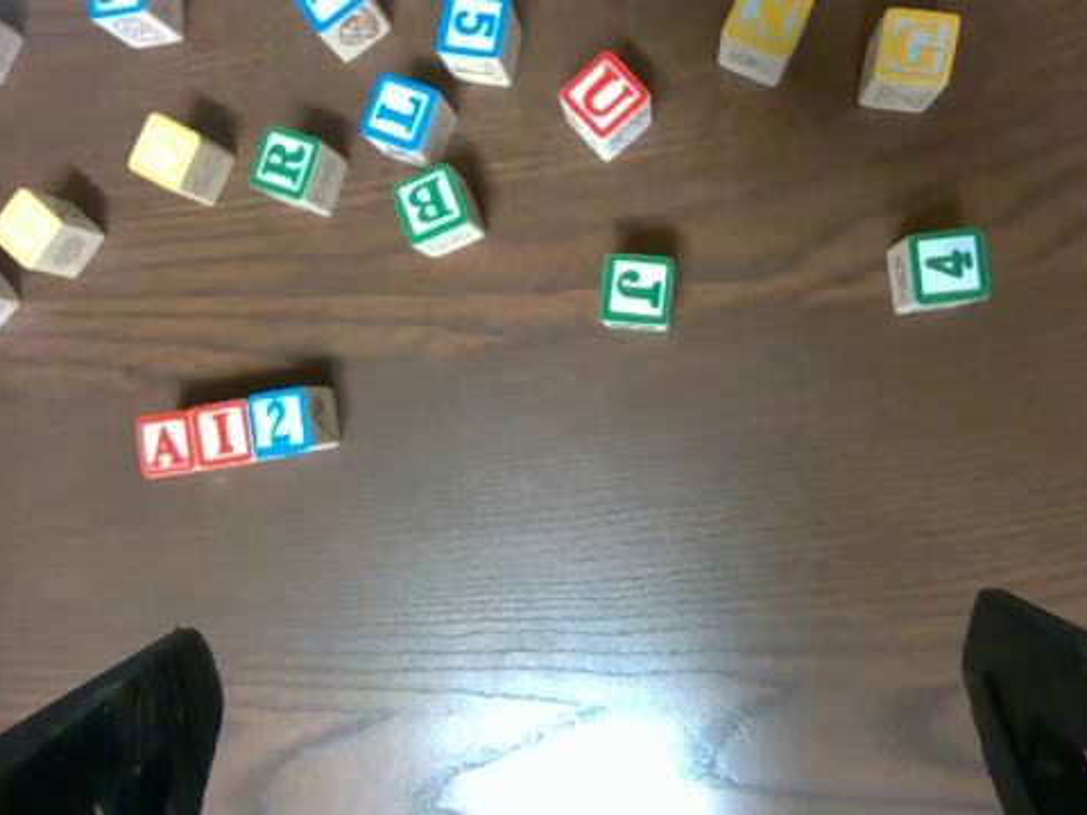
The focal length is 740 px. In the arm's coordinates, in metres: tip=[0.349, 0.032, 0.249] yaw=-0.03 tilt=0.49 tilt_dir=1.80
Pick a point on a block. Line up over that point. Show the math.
Block: pixel (916, 37)
Going straight down, the gripper lands at: (643, 499)
Gap right in the image ≈ 0.114 m
Gap up in the image ≈ 0.198 m
Image right, in the arm's axes = (cos(yaw), sin(yaw)) = (cos(-0.03), sin(-0.03)) = (1.000, -0.030)
Image up, in the arm's axes = (-sin(yaw), cos(yaw)) = (0.030, 1.000)
Move = gap right * image right + gap up * image up = 0.114 * (1.000, -0.030) + 0.198 * (0.030, 1.000) = (0.120, 0.195) m
Target = tip + move = (0.349, 0.032) + (0.120, 0.195) = (0.469, 0.227) m
Distance to move = sqrt(0.120^2 + 0.195^2) = 0.229 m
Already lined up (within 0.02 m)? 0.229 >= 0.02, so no
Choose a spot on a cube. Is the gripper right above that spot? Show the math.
Cube: pixel (48, 236)
Going straight down, the gripper lands at: (643, 499)
Gap right in the image ≈ -0.292 m
Gap up in the image ≈ 0.125 m
Image right, in the arm's axes = (cos(yaw), sin(yaw)) = (cos(-0.03), sin(-0.03)) = (1.000, -0.030)
Image up, in the arm's axes = (-sin(yaw), cos(yaw)) = (0.030, 1.000)
Move = gap right * image right + gap up * image up = -0.292 * (1.000, -0.030) + 0.125 * (0.030, 1.000) = (-0.288, 0.134) m
Target = tip + move = (0.349, 0.032) + (-0.288, 0.134) = (0.061, 0.166) m
Distance to move = sqrt((-0.288)^2 + 0.134^2) = 0.318 m
Lined up (within 0.02 m)? 0.318 >= 0.02, so no
